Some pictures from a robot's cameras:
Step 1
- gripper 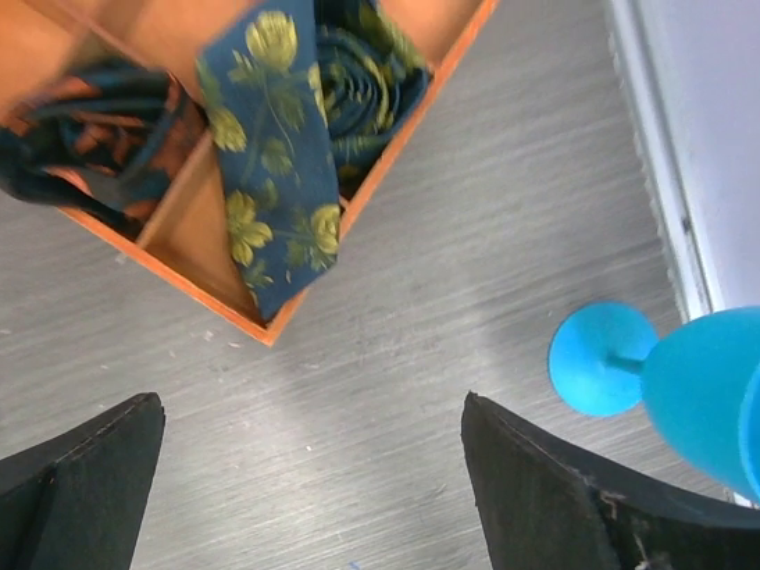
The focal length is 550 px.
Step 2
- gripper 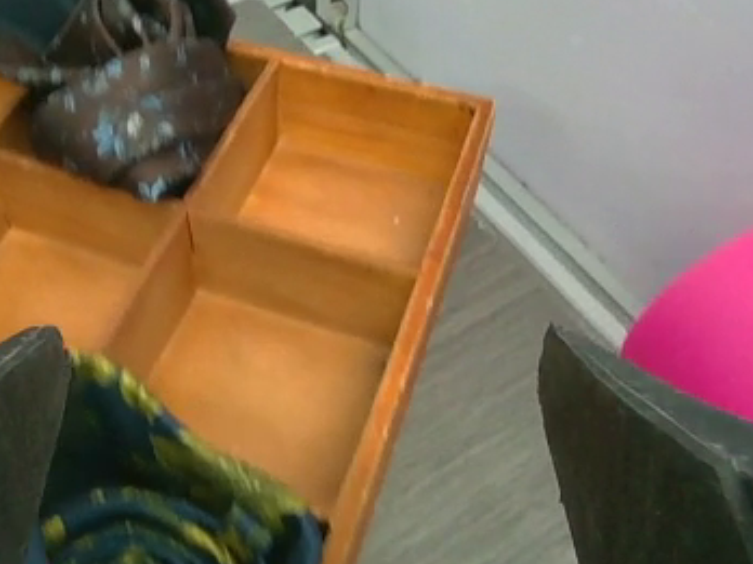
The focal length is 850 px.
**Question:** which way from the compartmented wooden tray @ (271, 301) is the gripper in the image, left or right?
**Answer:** right

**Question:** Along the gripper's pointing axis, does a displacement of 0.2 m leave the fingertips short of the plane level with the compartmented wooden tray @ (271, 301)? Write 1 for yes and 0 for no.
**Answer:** 0

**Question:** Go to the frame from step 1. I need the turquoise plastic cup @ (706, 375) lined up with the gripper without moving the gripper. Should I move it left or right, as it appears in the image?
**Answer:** left

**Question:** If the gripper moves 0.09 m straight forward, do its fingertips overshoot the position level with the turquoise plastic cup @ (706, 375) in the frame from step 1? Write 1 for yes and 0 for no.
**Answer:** 1

